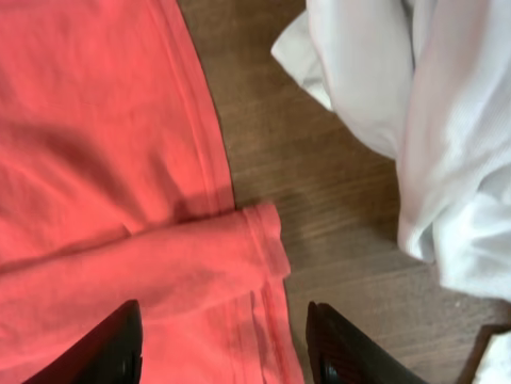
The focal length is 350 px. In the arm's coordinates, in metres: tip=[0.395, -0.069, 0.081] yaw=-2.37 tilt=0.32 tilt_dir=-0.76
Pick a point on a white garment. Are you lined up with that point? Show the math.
White garment: pixel (471, 121)
Where the gripper would land: (235, 238)
Error right in the image ≈ 0.066 m
Error up in the image ≈ 0.053 m
Image right, in the arm's axes = (cos(yaw), sin(yaw)) = (cos(-2.37), sin(-2.37)) = (-0.717, -0.697)
Image up, in the arm's axes = (-sin(yaw), cos(yaw)) = (0.697, -0.717)
Move = error right × image right + error up × image up = 0.066 × (-0.717, -0.697) + 0.053 × (0.697, -0.717) = (-0.010, -0.084) m
Target = tip + move = (0.395, -0.069) + (-0.010, -0.084) = (0.385, -0.153) m
Distance to move = √((-0.010)² + (-0.084)²) = 0.085 m
Lined up (within 0.02 m)? 0.085 ≥ 0.02, so no
